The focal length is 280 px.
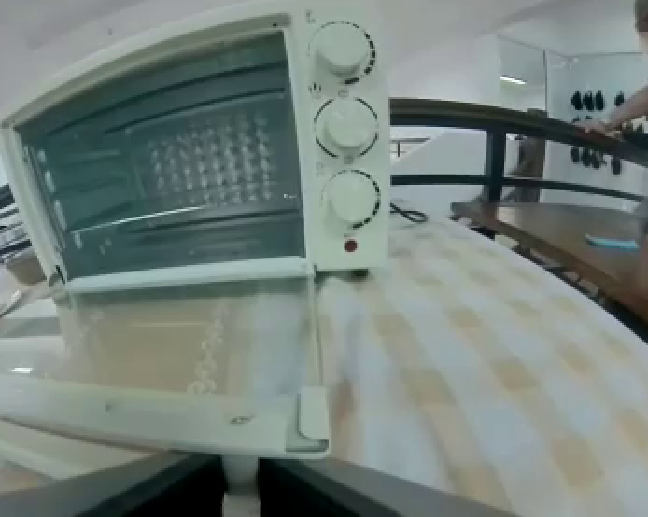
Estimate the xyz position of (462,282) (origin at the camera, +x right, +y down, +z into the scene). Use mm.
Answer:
(156, 23, 318)

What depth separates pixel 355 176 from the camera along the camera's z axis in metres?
0.260

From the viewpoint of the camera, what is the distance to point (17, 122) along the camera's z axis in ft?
0.642

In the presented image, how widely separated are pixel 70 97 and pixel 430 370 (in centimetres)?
41.7

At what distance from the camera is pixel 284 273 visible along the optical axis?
0.289m

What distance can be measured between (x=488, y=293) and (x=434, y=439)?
0.202 m

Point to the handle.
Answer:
[114, 413]

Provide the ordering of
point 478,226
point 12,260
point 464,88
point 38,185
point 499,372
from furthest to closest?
point 464,88 → point 478,226 → point 12,260 → point 38,185 → point 499,372

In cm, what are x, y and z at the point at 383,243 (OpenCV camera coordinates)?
(5.9, -1.5, 28.7)

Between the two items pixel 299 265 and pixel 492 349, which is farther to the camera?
pixel 299 265

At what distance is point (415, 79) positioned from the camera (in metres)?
4.372

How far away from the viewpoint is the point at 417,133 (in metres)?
4.718

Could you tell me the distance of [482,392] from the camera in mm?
167

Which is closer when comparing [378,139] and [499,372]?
[499,372]

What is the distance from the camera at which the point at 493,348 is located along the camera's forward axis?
21.1cm

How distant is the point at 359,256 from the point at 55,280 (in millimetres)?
382

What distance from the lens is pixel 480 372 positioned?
7.29 inches

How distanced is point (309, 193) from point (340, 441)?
20.6cm
